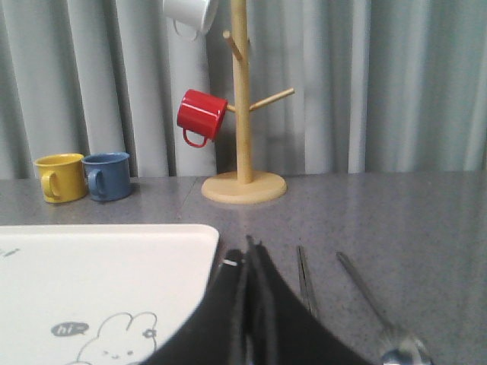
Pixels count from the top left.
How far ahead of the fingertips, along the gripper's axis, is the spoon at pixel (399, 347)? 13 centimetres.
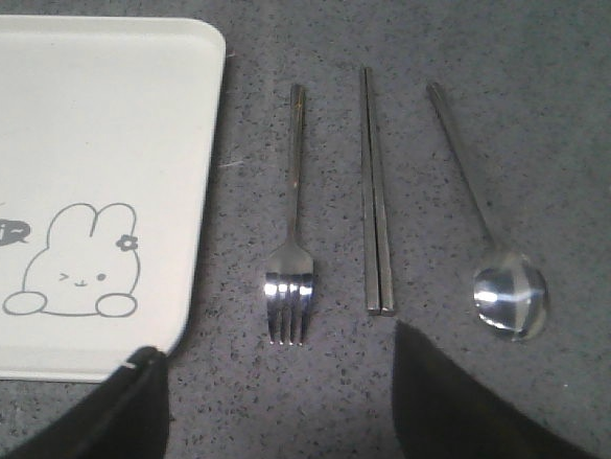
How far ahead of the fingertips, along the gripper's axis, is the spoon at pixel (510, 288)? 14 centimetres.
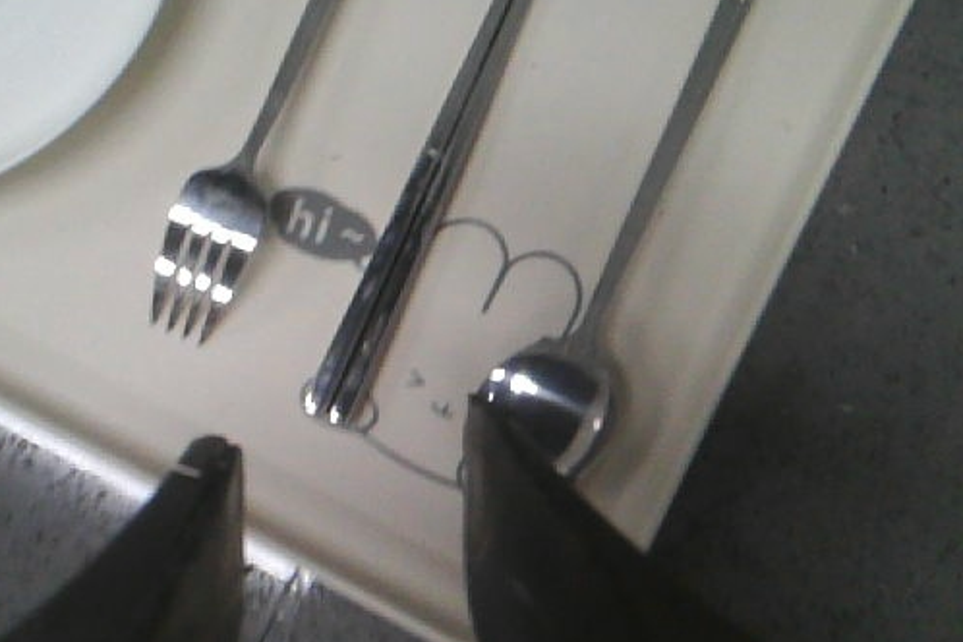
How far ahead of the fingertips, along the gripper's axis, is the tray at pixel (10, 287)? 15 centimetres.
